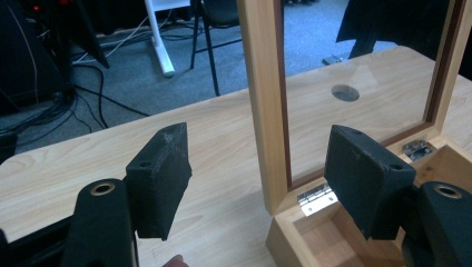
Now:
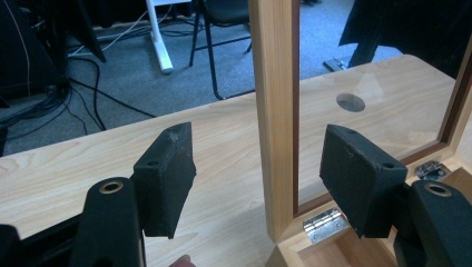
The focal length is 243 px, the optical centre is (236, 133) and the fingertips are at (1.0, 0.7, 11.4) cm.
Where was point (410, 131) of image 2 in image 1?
[403, 117]
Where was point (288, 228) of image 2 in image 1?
[284, 201]
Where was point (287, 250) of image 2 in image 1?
[284, 221]
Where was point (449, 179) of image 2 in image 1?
[436, 157]
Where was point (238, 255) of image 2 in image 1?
[241, 234]
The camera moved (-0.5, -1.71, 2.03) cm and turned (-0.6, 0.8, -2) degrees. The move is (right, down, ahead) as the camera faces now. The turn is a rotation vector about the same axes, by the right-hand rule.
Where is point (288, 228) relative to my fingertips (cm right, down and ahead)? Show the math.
Same point in image 1: (284, 201)
Lens distortion: small
With the camera's turn undone = (284, 201) rotated by (0.6, -0.8, 2) degrees = (278, 200)
Disparity in y = 200 − 228 = -28 px
Pixels from centre = 200 − 133 = 67 px
Depth = (focal length × move down − pixels from centre × move ahead) ÷ disparity = (243 × (-1.71) − 67 × 2.03) ÷ (-28) = (-415.53 − 136.01) ÷ (-28) = -551.54 ÷ (-28) = 19.7 cm
Right of the camera = (x − centre x) × depth ÷ focal length = (288 − 236) × 19.7 ÷ 243 = 4.2 cm
Down from the camera = (y − centre y) × depth ÷ focal length = (228 − 133) × 19.7 ÷ 243 = 7.7 cm
Offset = (right, down, depth) − fingertips = (4.2, 7.7, 19.7) − (1.0, 0.7, 11.4) = (3.2, 7.0, 8.3) cm
Would closing now pinch that exact spot? no
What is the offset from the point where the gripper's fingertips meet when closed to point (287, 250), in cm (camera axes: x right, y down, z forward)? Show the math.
Same point in image 1: (284, 221)
Lens distortion: small
With the camera's turn undone = (284, 221) rotated by (0.6, -0.8, 2) degrees = (277, 219)
Disparity in y = 219 − 250 = -31 px
Pixels from centre = 219 − 133 = 86 px
Depth = (focal length × move down − pixels from centre × move ahead) ÷ disparity = (243 × (-1.71) − 86 × 2.03) ÷ (-31) = (-415.53 − 174.58) ÷ (-31) = -590.11 ÷ (-31) = 19.0 cm
Right of the camera = (x − centre x) × depth ÷ focal length = (287 − 236) × 19.0 ÷ 243 = 4.0 cm
Down from the camera = (y − centre y) × depth ÷ focal length = (250 − 133) × 19.0 ÷ 243 = 9.1 cm
Offset = (right, down, depth) − fingertips = (4.0, 9.1, 19.0) − (1.0, 0.7, 11.4) = (3.0, 8.4, 7.6) cm
Would closing now pinch that exact spot? no
